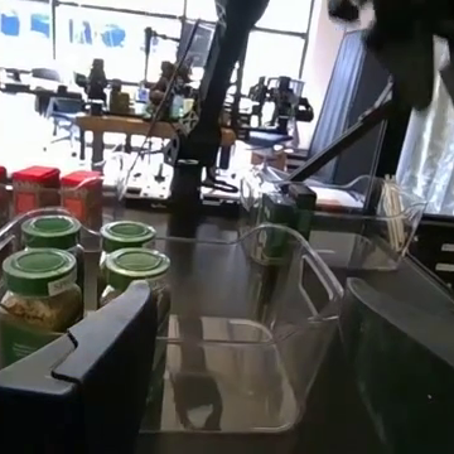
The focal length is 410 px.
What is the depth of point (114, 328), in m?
0.08
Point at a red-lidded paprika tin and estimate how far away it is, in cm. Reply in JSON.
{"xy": [81, 183], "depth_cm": 54.2}
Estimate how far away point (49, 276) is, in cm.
24.5
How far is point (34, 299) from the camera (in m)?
0.25
